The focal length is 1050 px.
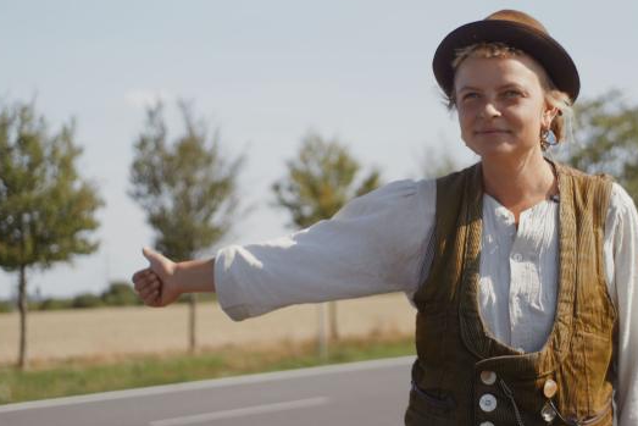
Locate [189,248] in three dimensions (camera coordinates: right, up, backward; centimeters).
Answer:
(-279, -77, -2299)

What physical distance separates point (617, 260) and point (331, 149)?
24.2 m

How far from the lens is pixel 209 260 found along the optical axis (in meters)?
2.66

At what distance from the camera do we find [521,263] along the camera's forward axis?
2543mm

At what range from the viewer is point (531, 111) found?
8.47 feet

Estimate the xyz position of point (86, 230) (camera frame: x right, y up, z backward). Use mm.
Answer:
(-4483, -331, -20650)

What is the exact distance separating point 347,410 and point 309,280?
974cm

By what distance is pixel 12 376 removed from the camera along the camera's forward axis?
635 inches

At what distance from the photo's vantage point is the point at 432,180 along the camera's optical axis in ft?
9.17

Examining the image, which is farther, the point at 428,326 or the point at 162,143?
the point at 162,143

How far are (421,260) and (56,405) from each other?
11.4 m

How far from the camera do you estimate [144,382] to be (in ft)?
51.1

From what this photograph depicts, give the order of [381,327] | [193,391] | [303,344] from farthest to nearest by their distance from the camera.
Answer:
[381,327]
[303,344]
[193,391]

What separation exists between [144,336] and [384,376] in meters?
21.5

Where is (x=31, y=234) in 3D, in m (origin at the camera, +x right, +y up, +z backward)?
(-5.36, -0.41, -20.04)

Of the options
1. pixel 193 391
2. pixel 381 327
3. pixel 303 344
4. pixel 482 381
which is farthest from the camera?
pixel 381 327

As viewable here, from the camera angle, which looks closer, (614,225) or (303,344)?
(614,225)

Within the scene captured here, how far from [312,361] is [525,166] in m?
16.2

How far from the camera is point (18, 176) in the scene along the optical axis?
19.6 meters

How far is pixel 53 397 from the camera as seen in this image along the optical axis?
14.2 meters

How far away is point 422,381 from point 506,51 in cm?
85

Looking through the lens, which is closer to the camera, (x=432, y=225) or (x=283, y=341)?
(x=432, y=225)

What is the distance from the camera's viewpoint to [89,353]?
76.7ft
